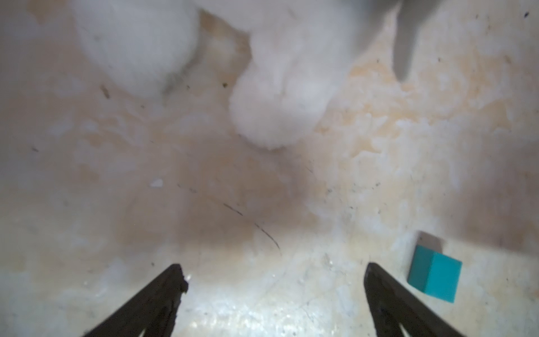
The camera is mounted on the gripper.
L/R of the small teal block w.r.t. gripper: right
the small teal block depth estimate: 13.9 cm
